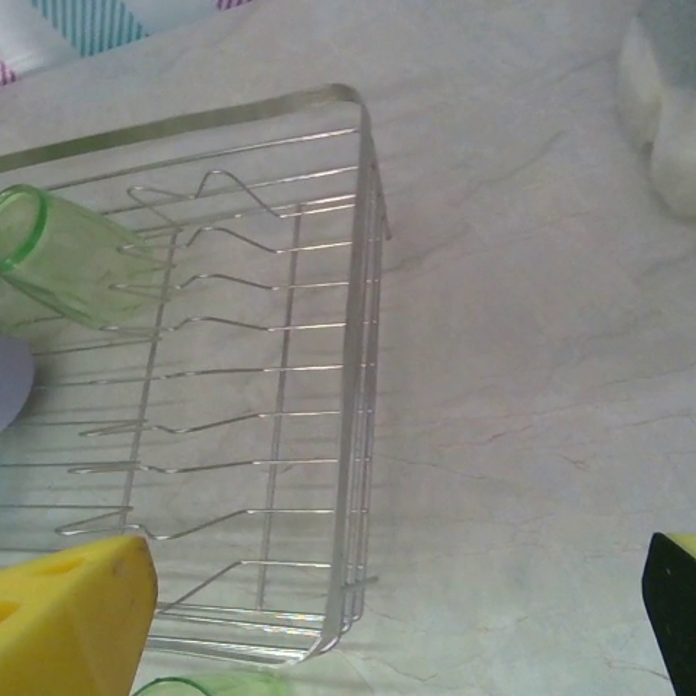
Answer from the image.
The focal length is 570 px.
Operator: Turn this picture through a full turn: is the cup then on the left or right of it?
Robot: Left
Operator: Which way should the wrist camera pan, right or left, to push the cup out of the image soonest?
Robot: Right
